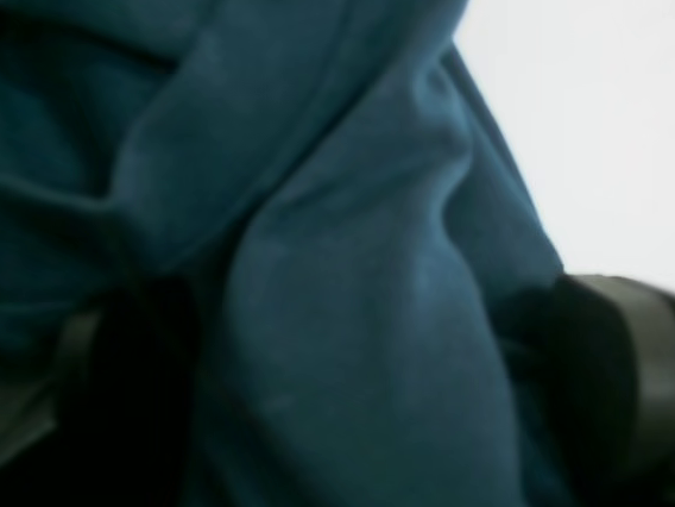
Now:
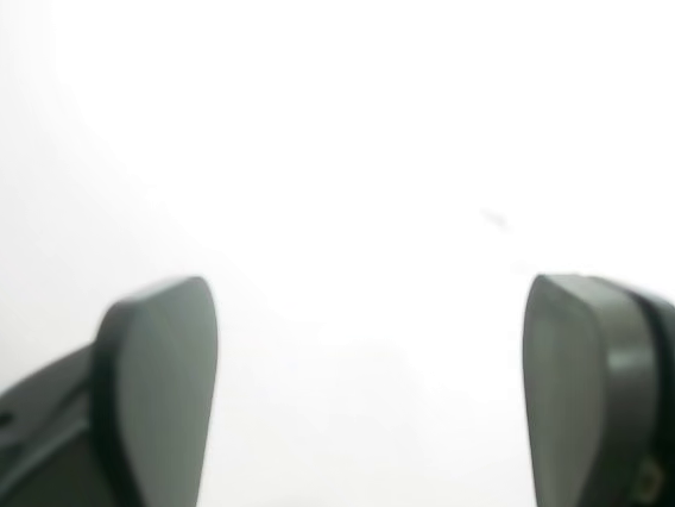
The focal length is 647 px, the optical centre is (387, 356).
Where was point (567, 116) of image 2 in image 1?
out of view
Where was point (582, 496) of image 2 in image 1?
on the gripper
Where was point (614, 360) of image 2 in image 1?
moved
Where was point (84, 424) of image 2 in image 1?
on the gripper
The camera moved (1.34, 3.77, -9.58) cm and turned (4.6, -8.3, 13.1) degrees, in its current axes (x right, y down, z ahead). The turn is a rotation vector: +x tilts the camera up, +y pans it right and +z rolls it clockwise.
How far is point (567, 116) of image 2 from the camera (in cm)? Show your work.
Match in image 1: out of view, so can't triangulate
Depth by eye ≈ 19.9 cm
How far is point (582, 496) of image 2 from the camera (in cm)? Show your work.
Match in image 1: it moves with the camera, so can't triangulate
Depth by eye ≈ 8.4 cm
